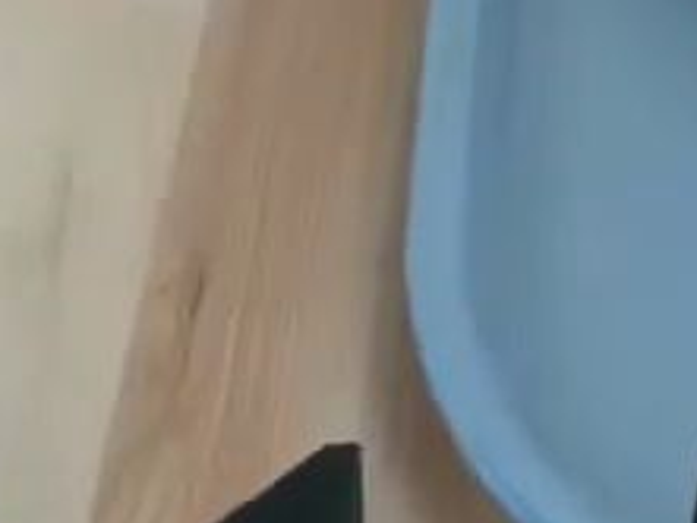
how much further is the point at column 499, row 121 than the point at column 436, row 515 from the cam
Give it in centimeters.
2.3
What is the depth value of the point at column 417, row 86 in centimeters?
17.8
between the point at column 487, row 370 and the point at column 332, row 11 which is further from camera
point at column 332, row 11
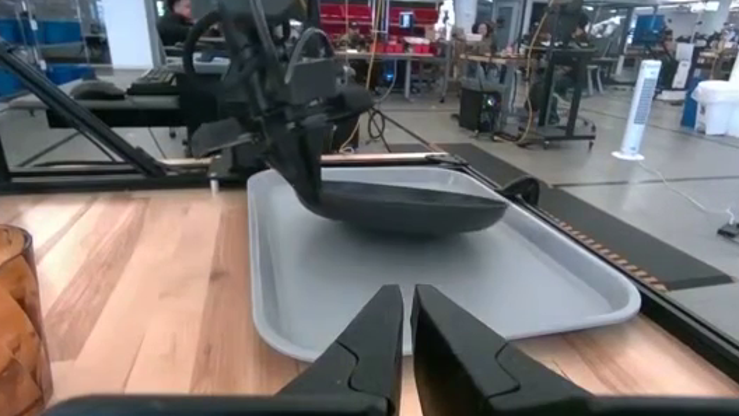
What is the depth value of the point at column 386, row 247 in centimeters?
51.1
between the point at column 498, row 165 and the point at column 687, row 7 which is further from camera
point at column 687, row 7
